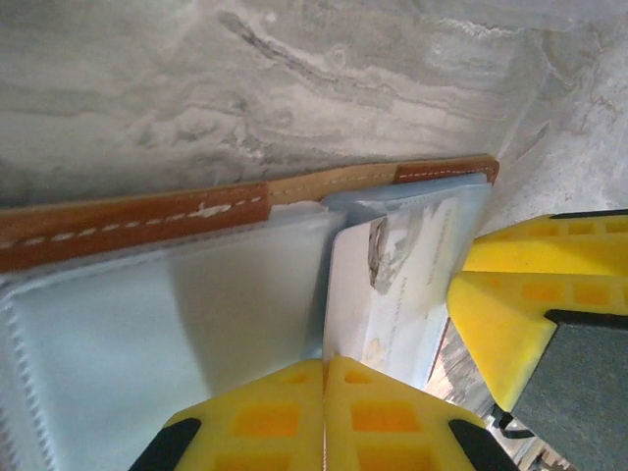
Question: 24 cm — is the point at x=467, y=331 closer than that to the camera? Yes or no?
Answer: yes

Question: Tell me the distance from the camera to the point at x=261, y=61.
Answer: 6.6 cm

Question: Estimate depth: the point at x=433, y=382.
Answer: 20.5 cm

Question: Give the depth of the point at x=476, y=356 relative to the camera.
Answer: 12.3 cm

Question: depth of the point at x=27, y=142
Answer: 5.0 cm

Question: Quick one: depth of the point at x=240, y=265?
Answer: 7.1 cm

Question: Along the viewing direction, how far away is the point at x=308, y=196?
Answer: 8.4 cm

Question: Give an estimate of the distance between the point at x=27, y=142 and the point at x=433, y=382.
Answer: 20.6 cm

